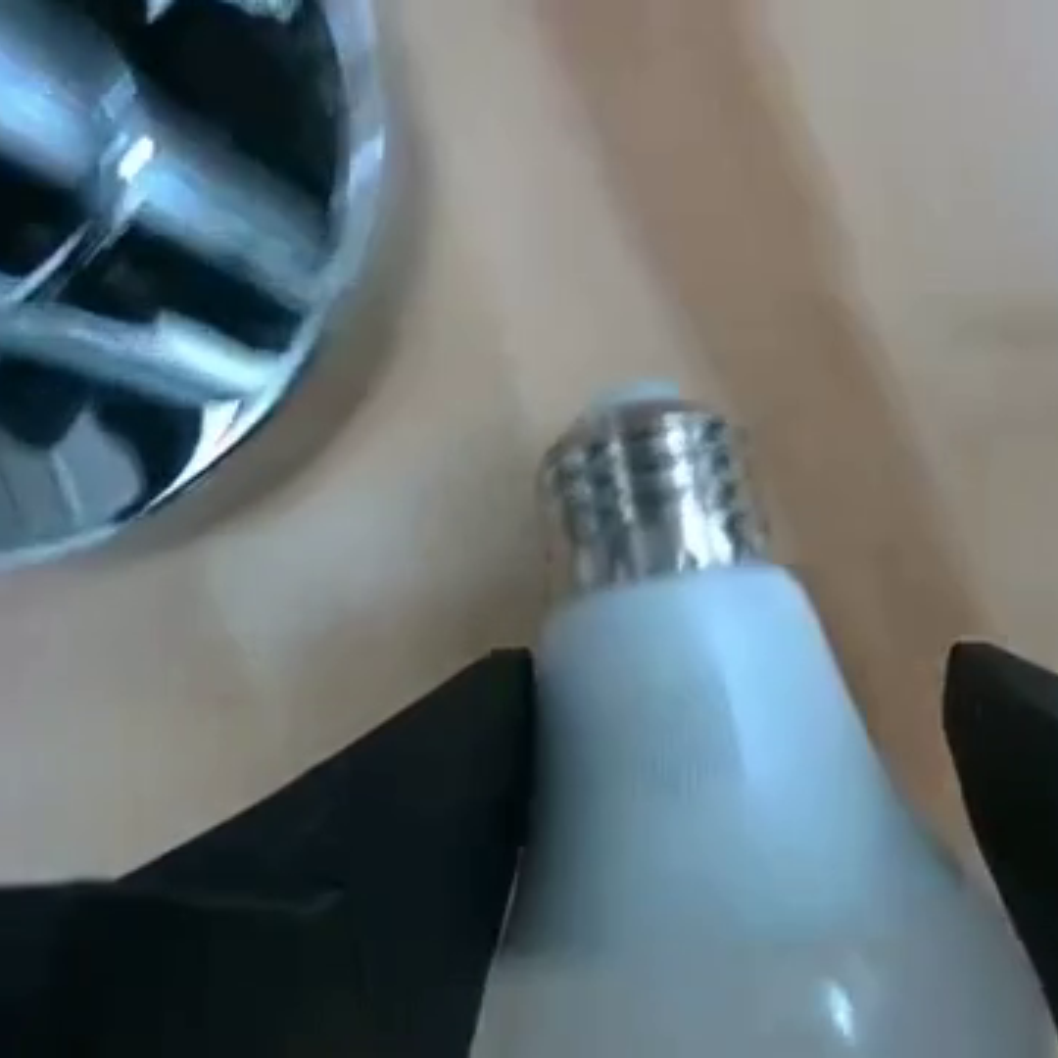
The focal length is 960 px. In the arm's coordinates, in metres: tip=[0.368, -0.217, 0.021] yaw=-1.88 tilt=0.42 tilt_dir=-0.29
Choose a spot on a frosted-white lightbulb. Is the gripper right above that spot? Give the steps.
Frosted-white lightbulb: pixel (680, 768)
Where the gripper would land: (767, 687)
Error right in the image ≈ -0.010 m
Error up in the image ≈ -0.006 m
Image right, in the arm's axes = (cos(yaw), sin(yaw)) = (cos(-1.88), sin(-1.88)) = (-0.304, -0.953)
Image up, in the arm's axes = (-sin(yaw), cos(yaw)) = (0.953, -0.304)
Move = error right × image right + error up × image up = -0.010 × (-0.304, -0.953) + (-0.006) × (0.953, -0.304) = (-0.003, 0.011) m
Target = tip + move = (0.368, -0.217) + (-0.003, 0.011) = (0.365, -0.206) m
Distance to move = √((-0.003)² + 0.011²) = 0.011 m
Lined up (within 0.02 m)? 0.011 < 0.02, so yes
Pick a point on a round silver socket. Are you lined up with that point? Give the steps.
Round silver socket: pixel (63, 265)
Where the gripper would land: (767, 687)
Error right in the image ≈ -0.084 m
Error up in the image ≈ 0.049 m
Image right, in the arm's axes = (cos(yaw), sin(yaw)) = (cos(-1.88), sin(-1.88)) = (-0.304, -0.953)
Image up, in the arm's axes = (-sin(yaw), cos(yaw)) = (0.953, -0.304)
Move = error right × image right + error up × image up = -0.084 × (-0.304, -0.953) + 0.049 × (0.953, -0.304) = (0.072, 0.065) m
Target = tip + move = (0.368, -0.217) + (0.072, 0.065) = (0.440, -0.152) m
Distance to move = √(0.072² + 0.065²) = 0.097 m
Lined up (within 0.02 m)? 0.097 ≥ 0.02, so no
